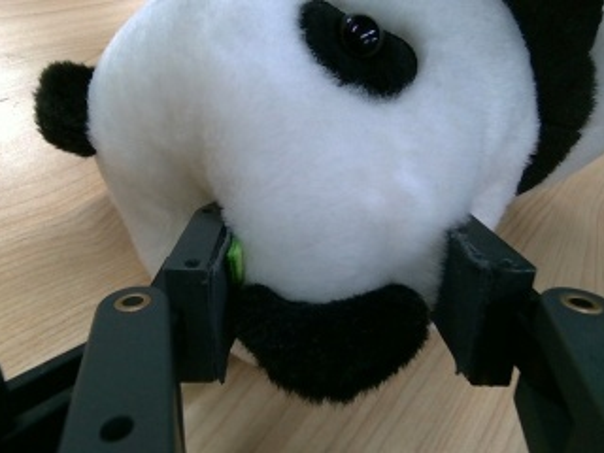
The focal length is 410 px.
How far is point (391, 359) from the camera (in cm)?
7.7
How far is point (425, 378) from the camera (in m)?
0.147
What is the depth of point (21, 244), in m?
0.146
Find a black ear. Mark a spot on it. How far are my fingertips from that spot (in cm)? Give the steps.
Where the fingertips would meet: at (323, 233), depth ≈ 11.2 cm
Black ear: at (61, 95), depth ≈ 10.5 cm
Ahead = object depth - fingertip depth = 10.5 - 11.2 = -0.7 cm
Right of the fingertips ≈ -6.8 cm
Down from the fingertips ≈ -3.6 cm
Total distance = √(ahead² + right² + down²) = √((-0.7)² + (-6.8)² + (-3.6)²) = 7.7 cm
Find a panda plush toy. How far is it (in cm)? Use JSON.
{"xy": [361, 117], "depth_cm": 8.1}
